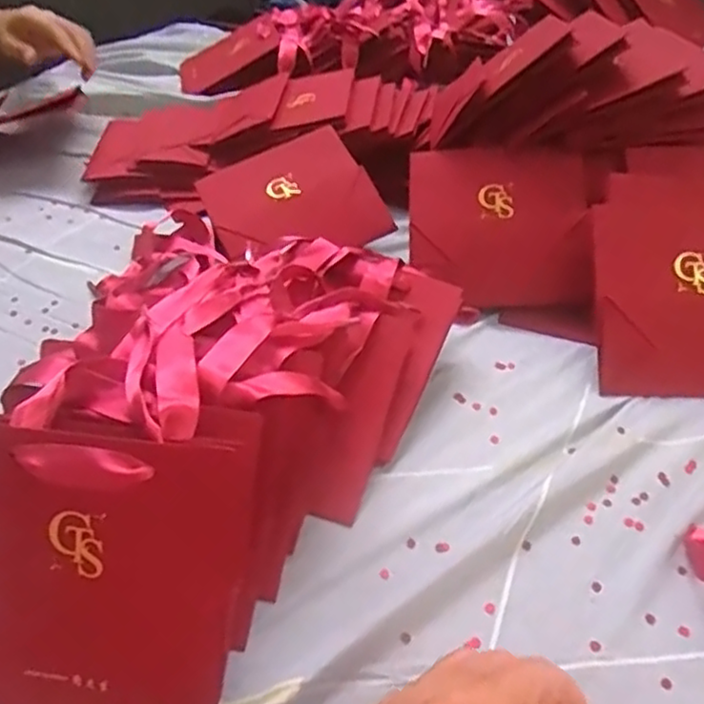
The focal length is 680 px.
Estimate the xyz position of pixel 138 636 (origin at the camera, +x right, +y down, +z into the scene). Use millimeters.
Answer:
(-98, 131, 314)

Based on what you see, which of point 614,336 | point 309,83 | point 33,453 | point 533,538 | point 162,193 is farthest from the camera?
point 309,83

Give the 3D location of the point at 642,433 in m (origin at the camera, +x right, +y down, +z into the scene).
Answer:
(0.191, 0.054, 0.448)

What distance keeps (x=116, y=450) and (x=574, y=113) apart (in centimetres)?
44.2

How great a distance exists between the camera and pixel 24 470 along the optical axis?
0.309 meters

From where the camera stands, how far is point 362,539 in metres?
0.390

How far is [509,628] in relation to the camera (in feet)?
1.152

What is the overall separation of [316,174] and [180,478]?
389mm

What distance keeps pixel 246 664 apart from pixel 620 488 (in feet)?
0.793

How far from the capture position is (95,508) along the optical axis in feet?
1.009

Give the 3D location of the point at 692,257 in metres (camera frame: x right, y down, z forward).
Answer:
(0.248, -0.069, 0.496)

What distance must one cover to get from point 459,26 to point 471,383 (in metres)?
0.622

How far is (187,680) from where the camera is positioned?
31.3cm

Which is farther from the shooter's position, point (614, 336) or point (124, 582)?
point (614, 336)

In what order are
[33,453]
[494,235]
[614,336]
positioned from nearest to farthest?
[33,453]
[614,336]
[494,235]

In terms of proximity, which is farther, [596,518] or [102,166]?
[102,166]

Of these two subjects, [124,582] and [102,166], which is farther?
[102,166]

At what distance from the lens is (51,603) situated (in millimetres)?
316

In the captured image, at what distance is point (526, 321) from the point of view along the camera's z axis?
1.743 ft

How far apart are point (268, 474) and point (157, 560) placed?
0.077 metres

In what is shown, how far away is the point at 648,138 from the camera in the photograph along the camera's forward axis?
54.8 cm

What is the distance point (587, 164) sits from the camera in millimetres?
556

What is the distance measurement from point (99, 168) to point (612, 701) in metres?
0.630
